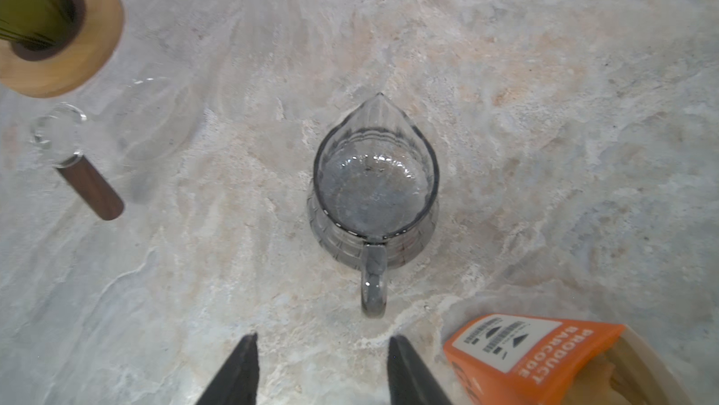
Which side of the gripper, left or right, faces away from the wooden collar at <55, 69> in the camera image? right
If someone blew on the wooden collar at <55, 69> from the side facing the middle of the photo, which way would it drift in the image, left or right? left
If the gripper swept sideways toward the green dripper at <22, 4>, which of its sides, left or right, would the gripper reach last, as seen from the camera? left
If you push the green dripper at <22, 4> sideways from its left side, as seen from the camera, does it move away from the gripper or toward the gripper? toward the gripper
